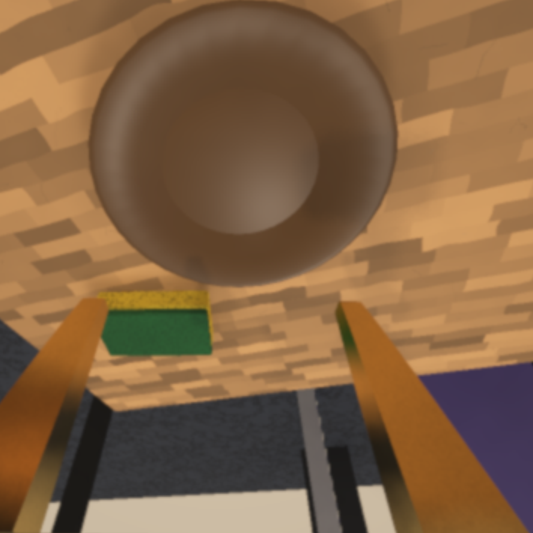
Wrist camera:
**Project the fingertip-to-plate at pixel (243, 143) vector onto the approach axis: how long is it? I need it in centimeters.**
The plate: 9.6cm.

**How much further along its pointing direction must the tool tip go to reach the level of the sponge? I need it in centimeters.**
About 7.5cm along the axis.

**Along the gripper's pointing direction, would pixel (124, 229) lie beyond a 3cm advance? Yes or no?**
Yes

**How much left-right adjustment before the fingers are lined up with pixel (392, 270)? I need it in centimeters.**
12.2cm to the right, more or less.

